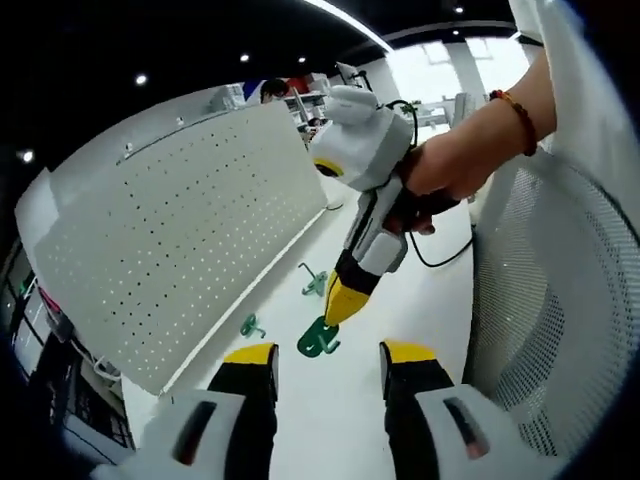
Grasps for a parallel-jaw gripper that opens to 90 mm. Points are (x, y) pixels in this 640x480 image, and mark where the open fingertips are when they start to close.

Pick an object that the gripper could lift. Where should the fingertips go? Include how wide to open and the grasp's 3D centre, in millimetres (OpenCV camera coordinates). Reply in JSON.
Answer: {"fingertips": [[315, 300], [317, 269]], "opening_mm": 83, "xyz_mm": [-16, 68, 369]}

